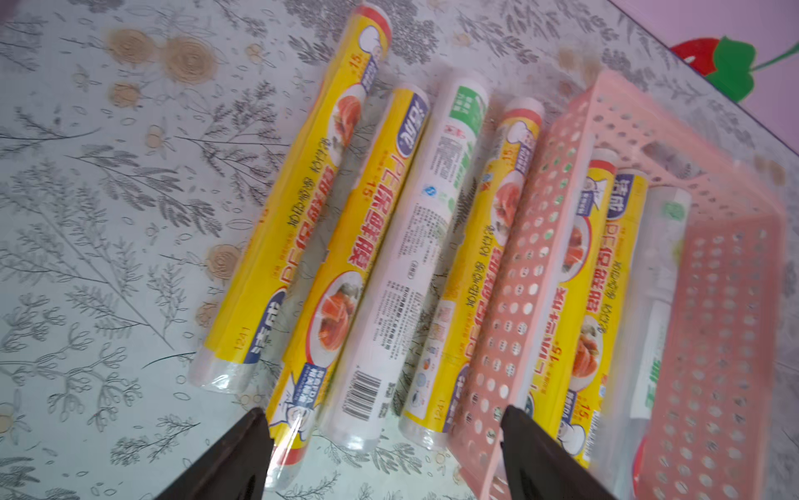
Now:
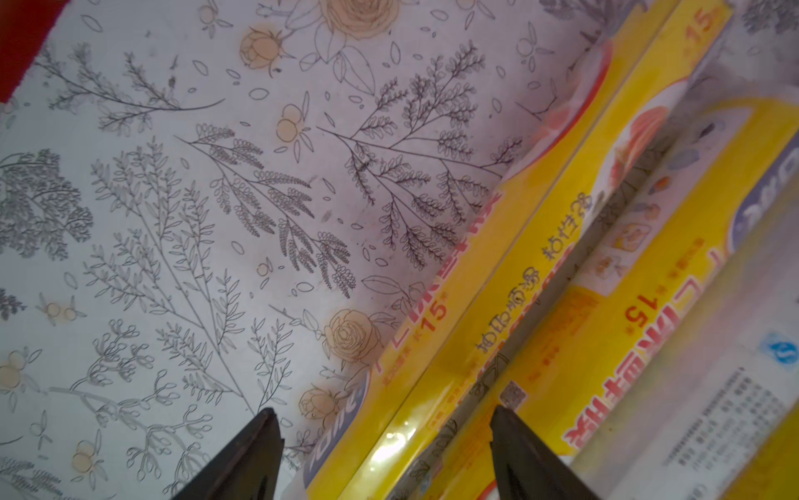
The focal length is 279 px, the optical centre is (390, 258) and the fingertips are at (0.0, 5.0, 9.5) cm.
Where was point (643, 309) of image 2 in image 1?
[370, 188]
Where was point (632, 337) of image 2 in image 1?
[368, 202]
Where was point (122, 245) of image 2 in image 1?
[26, 237]
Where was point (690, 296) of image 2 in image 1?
[389, 177]
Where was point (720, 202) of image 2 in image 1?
[390, 133]
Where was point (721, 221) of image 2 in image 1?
[392, 141]
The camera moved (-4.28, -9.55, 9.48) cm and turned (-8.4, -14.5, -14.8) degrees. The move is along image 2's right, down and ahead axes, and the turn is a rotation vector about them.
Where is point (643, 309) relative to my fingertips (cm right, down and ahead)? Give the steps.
In image 1: (370, 188)
Lens distortion: small
Without the rotation = (370, 188) rotated by (8.4, 14.5, 14.8) degrees = (467, 147)
Parallax in x = 467 - 643 = -176 px
Pixels from centre = 467 - 390 = 77 px
Depth = (focal length × move right - pixels from centre × move ahead) / parallax = (279 × (-4.28) - 77 × 9.48) / (-176) = (-1194.12 - 729.96) / (-176) = -1924.08 / (-176) = 10.9 cm
Right of the camera = (x - centre x) × depth / focal length = (643 - 390) × 10.9 / 279 = 9.9 cm
Down from the camera = (y - centre y) × depth / focal length = (309 - 258) × 10.9 / 279 = 2.0 cm
Offset = (right, down, depth) - fingertips = (9.9, 2.0, 10.9) - (0.0, 5.0, 9.5) = (9.9, -3.0, 1.4) cm
Between the fingers? no
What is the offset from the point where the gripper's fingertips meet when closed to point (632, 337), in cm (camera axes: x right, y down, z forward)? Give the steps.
In image 1: (368, 202)
Lens distortion: small
Without the rotation = (368, 202) rotated by (8.4, 14.5, 14.8) degrees = (461, 162)
Parallax in y = 162 - 337 = -175 px
Pixels from centre = 162 - 258 = -96 px
Depth = (focal length × move down - pixels from centre × move ahead) / parallax = (279 × (-9.55) - (-96) × 9.48) / (-175) = (-2664.45 - (-910.08)) / (-175) = -1754.37 / (-175) = 10.0 cm
Right of the camera ≈ 8.7 cm
Down from the camera ≈ 2.6 cm
Offset = (right, down, depth) - fingertips = (8.7, 2.6, 10.0) - (0.0, 5.0, 9.5) = (8.7, -2.4, 0.5) cm
Between the fingers? no
